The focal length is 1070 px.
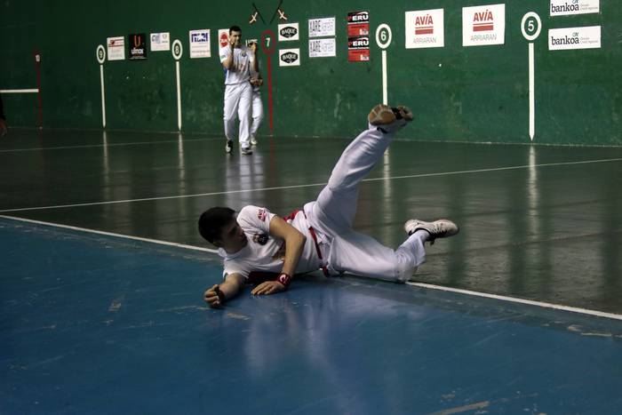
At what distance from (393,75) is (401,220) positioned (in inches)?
399

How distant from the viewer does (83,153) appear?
55.8 feet

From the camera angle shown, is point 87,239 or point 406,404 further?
point 87,239

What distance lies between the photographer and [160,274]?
20.7 feet

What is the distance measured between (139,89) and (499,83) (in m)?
9.67

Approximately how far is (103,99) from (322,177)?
1369 cm

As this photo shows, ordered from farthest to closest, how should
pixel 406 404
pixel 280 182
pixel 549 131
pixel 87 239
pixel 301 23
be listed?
pixel 301 23 → pixel 549 131 → pixel 280 182 → pixel 87 239 → pixel 406 404

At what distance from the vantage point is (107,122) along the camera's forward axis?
2455 cm

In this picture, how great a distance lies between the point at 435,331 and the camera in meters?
4.73

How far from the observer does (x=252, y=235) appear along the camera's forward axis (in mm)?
5676

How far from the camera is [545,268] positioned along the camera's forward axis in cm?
610

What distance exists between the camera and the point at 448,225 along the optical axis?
6.17m

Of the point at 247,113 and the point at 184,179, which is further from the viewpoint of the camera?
the point at 247,113

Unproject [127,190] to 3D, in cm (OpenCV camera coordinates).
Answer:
(-192, -18, 1116)

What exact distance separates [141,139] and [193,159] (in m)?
5.40

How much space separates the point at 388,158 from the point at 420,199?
15.6ft

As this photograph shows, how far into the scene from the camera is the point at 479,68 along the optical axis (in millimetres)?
16719

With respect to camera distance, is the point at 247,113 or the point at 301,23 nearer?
the point at 247,113

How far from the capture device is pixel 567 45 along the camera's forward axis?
15.5 meters

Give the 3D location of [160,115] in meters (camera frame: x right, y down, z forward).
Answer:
(-3.24, -1.97, 22.92)

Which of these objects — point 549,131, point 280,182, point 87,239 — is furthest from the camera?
point 549,131

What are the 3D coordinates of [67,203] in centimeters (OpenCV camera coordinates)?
(-232, -4, 1017)

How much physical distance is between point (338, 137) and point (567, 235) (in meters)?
12.1
